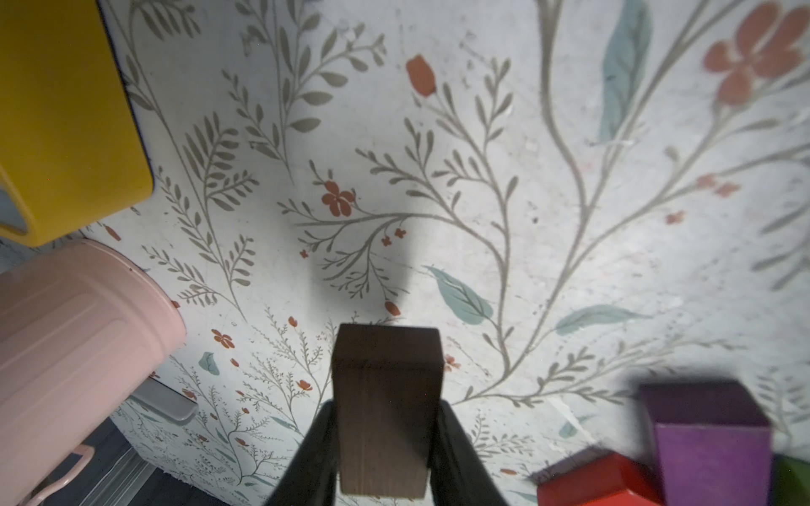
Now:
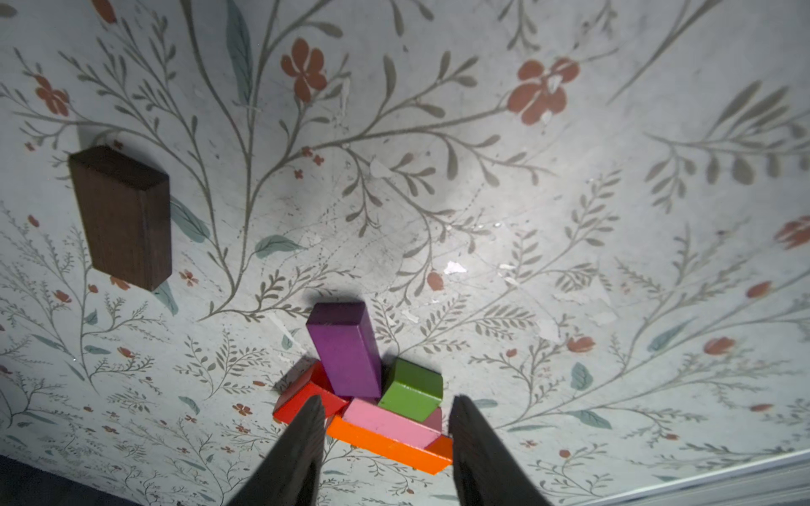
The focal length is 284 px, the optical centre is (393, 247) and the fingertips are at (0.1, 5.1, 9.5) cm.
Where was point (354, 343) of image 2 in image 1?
[748, 450]
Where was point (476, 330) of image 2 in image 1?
out of view
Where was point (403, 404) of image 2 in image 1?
out of view
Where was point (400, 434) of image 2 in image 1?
out of view
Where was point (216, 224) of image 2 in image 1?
[505, 302]
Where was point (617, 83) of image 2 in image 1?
out of view
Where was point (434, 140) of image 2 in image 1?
out of view
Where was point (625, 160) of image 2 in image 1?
out of view
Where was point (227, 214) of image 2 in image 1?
[526, 288]
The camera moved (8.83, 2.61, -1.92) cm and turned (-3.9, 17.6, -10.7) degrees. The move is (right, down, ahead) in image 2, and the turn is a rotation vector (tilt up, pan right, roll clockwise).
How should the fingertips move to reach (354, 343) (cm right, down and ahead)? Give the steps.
Same point in image 1: (748, 450)
Lens distortion: small
Corrected for the turn = (748, 450) rotated by (3.9, -17.6, 10.7) degrees = (547, 418)
Parallax in x = 547 − 354 = 193 px
Pixels from centre = 547 − 393 = 154 px
Depth = (focal length × move right − pixels from centre × move ahead) / parallax = (284 × 8.83 − 154 × (-1.92)) / 193 = (2507.72 − (-295.68)) / 193 = 2803.4 / 193 = 14.5 cm
Right of the camera ≈ -2.0 cm
Down from the camera ≈ 4.6 cm
Offset = (right, down, depth) − fingertips = (-2.0, 4.6, 14.5) − (0.1, 5.1, 9.5) = (-2.1, -0.5, 5.0) cm
Between the fingers? no
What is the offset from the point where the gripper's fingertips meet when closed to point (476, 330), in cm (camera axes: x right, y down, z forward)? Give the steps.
Same point in image 1: out of view, so can't triangulate
Depth ≈ 14.7 cm
Right of the camera ≈ 4.3 cm
Down from the camera ≈ 4.0 cm
Offset = (right, down, depth) − fingertips = (4.3, 4.0, 14.7) − (0.1, 5.1, 9.5) = (4.2, -1.1, 5.2) cm
Between the fingers? no
